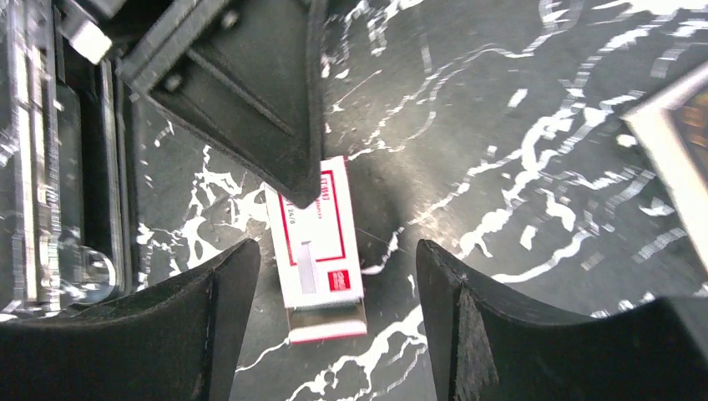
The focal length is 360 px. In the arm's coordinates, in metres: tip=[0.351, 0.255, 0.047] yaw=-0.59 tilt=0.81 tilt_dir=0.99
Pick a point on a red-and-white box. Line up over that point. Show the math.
Red-and-white box: at (313, 230)
Going straight down, the gripper lands at: (337, 238)
Error right in the picture ~ -0.012 m
Error up in the picture ~ 0.004 m
Picture right, in the arm's axes = (cos(yaw), sin(yaw)) = (cos(-0.59), sin(-0.59)) = (0.831, -0.556)
Picture up, in the arm's axes = (-sin(yaw), cos(yaw)) = (0.556, 0.831)
Move = error right * picture right + error up * picture up = -0.012 * (0.831, -0.556) + 0.004 * (0.556, 0.831) = (-0.008, 0.010) m
New position = tip + move = (0.351, 0.255) + (-0.008, 0.010) = (0.343, 0.265) m
Length of the move = sqrt((-0.008)**2 + 0.010**2) = 0.013 m
Lined up before the move (within 0.02 m)? 0.013 < 0.02, so yes
